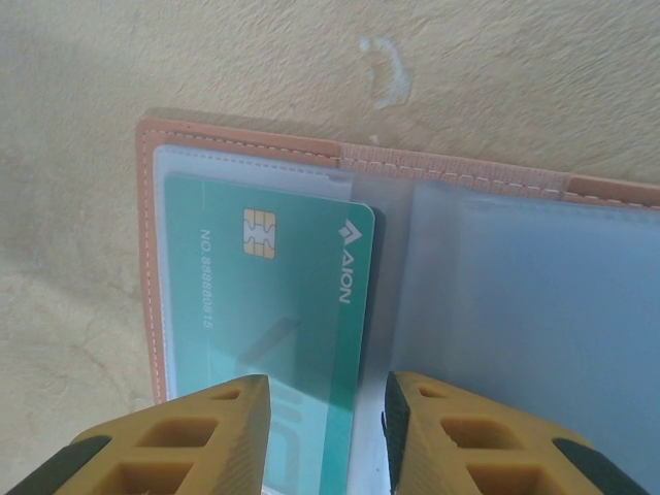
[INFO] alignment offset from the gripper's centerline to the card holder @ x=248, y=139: left by 2.0 cm; up by 5.1 cm
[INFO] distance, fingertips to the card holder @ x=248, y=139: 6.3 cm
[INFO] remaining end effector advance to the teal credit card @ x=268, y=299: 1.5 cm
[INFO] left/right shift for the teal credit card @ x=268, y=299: left by 1.6 cm
